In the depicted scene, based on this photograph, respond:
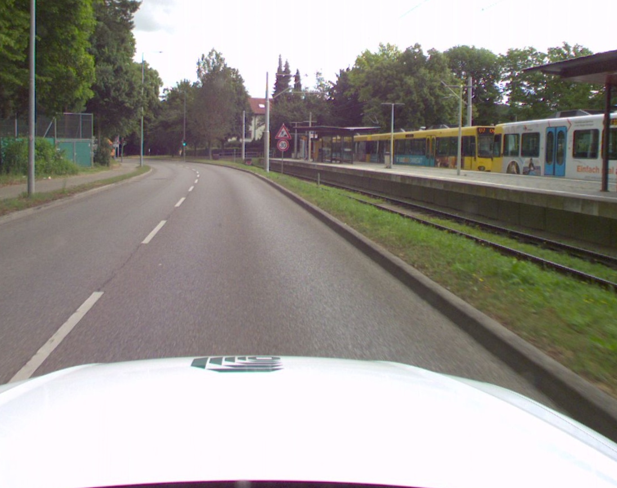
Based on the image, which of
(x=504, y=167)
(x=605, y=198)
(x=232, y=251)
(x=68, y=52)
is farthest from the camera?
(x=504, y=167)

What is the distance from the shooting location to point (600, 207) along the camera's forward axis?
41.7 feet

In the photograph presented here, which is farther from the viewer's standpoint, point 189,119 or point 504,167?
point 189,119

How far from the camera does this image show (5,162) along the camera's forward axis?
82.9 feet

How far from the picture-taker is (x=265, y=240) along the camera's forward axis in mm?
9218

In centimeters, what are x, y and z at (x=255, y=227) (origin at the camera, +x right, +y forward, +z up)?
(-110, 1067, 32)

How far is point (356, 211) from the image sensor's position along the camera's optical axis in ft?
38.1

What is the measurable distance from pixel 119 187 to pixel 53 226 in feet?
40.0

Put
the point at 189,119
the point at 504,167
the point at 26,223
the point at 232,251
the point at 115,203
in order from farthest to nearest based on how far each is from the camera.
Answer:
the point at 189,119
the point at 504,167
the point at 115,203
the point at 26,223
the point at 232,251

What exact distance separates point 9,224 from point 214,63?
61.6 m

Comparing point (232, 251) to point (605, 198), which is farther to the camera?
point (605, 198)

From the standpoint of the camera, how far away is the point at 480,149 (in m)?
32.9

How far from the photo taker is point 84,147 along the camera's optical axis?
37.3 metres

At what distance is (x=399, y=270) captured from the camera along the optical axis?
6.69 metres

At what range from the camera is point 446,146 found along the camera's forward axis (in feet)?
118

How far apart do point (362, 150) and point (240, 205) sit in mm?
38296

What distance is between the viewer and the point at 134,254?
7934 millimetres

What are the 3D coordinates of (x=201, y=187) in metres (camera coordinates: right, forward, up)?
(-4.49, 21.91, 2.23)

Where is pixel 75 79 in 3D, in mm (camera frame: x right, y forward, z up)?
(-9381, 20010, 6389)

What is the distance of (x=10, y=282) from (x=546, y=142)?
23853 mm

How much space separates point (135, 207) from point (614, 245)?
11.4 metres

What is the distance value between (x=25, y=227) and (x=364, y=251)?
22.7 feet

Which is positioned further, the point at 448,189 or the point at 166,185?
the point at 166,185
